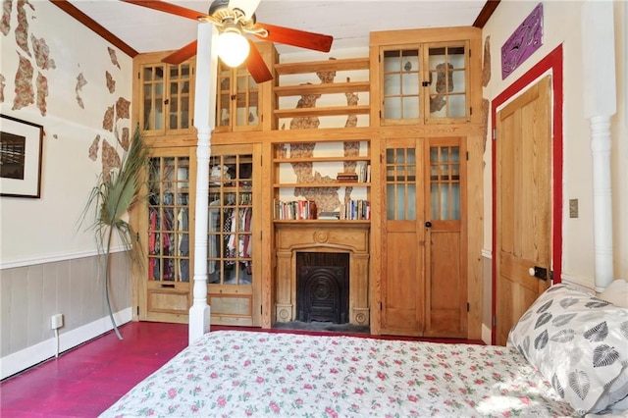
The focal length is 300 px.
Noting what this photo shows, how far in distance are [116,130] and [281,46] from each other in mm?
2048

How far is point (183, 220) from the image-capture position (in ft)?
11.2

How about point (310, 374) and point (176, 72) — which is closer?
point (310, 374)

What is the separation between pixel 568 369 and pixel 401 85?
2.77 m

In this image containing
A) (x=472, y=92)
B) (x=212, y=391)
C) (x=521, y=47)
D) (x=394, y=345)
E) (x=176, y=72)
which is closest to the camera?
(x=212, y=391)

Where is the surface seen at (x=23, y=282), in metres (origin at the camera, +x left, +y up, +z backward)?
(2.26, -0.57, -2.30)

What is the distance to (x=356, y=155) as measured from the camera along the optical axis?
341cm

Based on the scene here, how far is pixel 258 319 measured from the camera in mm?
3240

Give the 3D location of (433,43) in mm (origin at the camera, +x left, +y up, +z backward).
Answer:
(-1203, 1668, -2994)

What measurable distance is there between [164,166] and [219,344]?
8.59 ft

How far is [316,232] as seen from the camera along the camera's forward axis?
3287 millimetres

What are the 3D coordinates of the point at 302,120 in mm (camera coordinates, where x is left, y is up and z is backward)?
(133, 1046, -3496)

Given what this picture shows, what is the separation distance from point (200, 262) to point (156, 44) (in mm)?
2729

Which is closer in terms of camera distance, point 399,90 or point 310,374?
point 310,374

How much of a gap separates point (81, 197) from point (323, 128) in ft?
8.28

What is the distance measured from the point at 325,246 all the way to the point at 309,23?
2.28 meters

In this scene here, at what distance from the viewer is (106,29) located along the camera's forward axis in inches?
118

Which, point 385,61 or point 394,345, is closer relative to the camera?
point 394,345

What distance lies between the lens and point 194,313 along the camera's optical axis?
6.16ft

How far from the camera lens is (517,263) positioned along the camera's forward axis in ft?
7.34

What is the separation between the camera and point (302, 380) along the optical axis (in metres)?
1.18

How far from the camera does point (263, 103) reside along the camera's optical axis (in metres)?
3.23

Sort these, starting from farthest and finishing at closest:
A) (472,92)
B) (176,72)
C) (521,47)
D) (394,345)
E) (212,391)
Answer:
(176,72), (472,92), (521,47), (394,345), (212,391)
